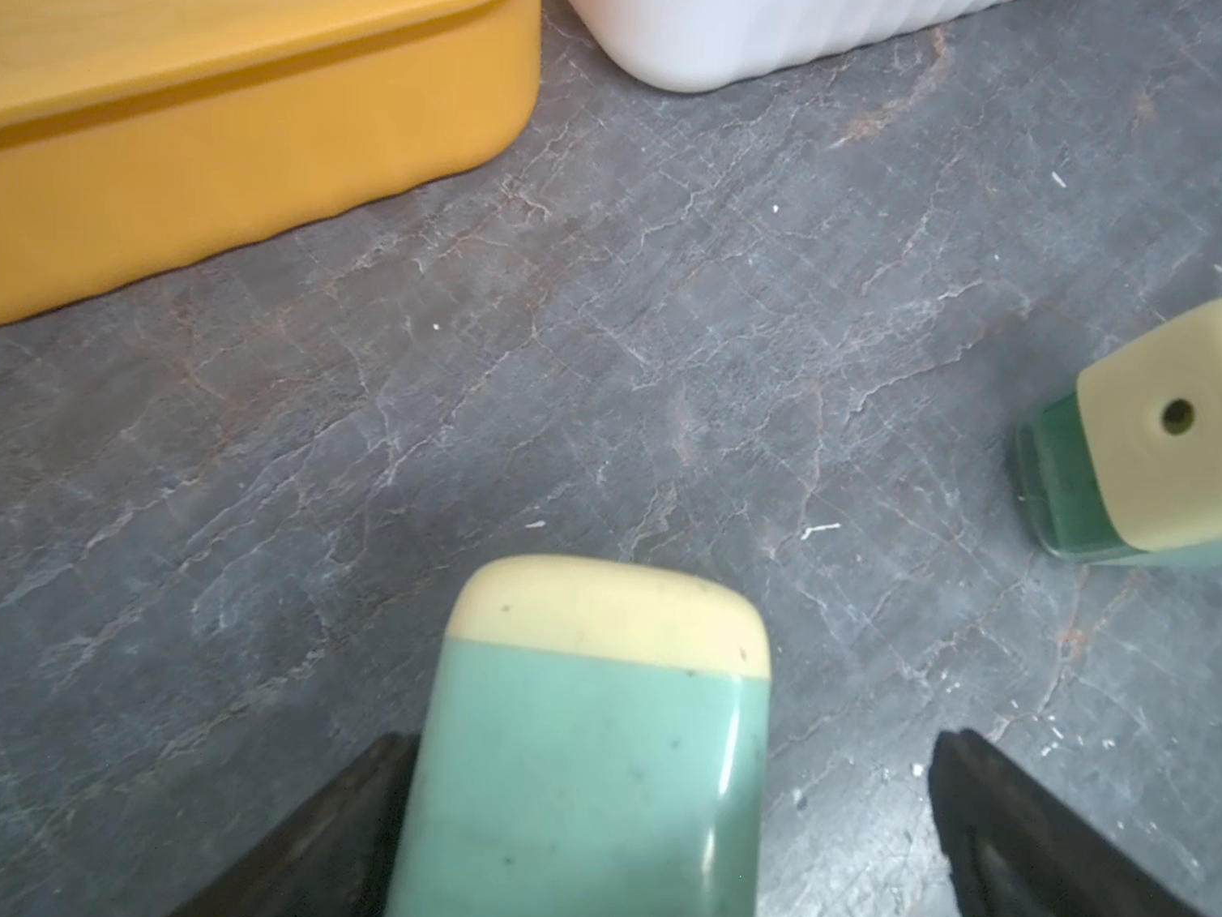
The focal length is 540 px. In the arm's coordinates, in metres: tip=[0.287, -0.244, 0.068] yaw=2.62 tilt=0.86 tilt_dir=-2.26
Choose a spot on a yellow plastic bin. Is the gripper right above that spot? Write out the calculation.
Yellow plastic bin: at (153, 108)
Where the gripper would land: (674, 753)
Gap right in the picture ≈ -0.116 m
Gap up in the picture ≈ 0.121 m
Picture right, in the arm's axes = (cos(yaw), sin(yaw)) = (cos(2.62), sin(2.62)) = (-0.867, 0.498)
Picture up, in the arm's axes = (-sin(yaw), cos(yaw)) = (-0.498, -0.867)
Move = gap right × picture right + gap up × picture up = -0.116 × (-0.867, 0.498) + 0.121 × (-0.498, -0.867) = (0.040, -0.163) m
Goal = tip + move = (0.287, -0.244) + (0.040, -0.163) = (0.327, -0.407) m
Length of the move = √(0.040² + (-0.163)²) = 0.168 m
Lined up (within 0.02 m)? 0.168 ≥ 0.02, so no
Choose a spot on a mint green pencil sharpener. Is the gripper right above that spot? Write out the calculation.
Mint green pencil sharpener: at (591, 770)
Where the gripper would land: (674, 753)
Gap right in the picture ≈ -0.015 m
Gap up in the picture ≈ 0.000 m
Picture right, in the arm's axes = (cos(yaw), sin(yaw)) = (cos(2.62), sin(2.62)) = (-0.867, 0.498)
Picture up, in the arm's axes = (-sin(yaw), cos(yaw)) = (-0.498, -0.867)
Move = gap right × picture right + gap up × picture up = -0.015 × (-0.867, 0.498) + 0.000 × (-0.498, -0.867) = (0.013, -0.007) m
Goal = tip + move = (0.287, -0.244) + (0.013, -0.007) = (0.300, -0.251) m
Length of the move = √(0.013² + (-0.007)²) = 0.015 m
Lined up (within 0.02 m)? 0.015 < 0.02, so yes
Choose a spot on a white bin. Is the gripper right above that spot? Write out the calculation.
White bin: at (698, 20)
Where the gripper would land: (674, 753)
Gap right in the picture ≈ 0.013 m
Gap up in the picture ≈ 0.212 m
Picture right, in the arm's axes = (cos(yaw), sin(yaw)) = (cos(2.62), sin(2.62)) = (-0.867, 0.498)
Picture up, in the arm's axes = (-sin(yaw), cos(yaw)) = (-0.498, -0.867)
Move = gap right × picture right + gap up × picture up = 0.013 × (-0.867, 0.498) + 0.212 × (-0.498, -0.867) = (-0.117, -0.177) m
Goal = tip + move = (0.287, -0.244) + (-0.117, -0.177) = (0.170, -0.421) m
Length of the move = √((-0.117)² + (-0.177)²) = 0.212 m
Lined up (within 0.02 m)? 0.212 ≥ 0.02, so no
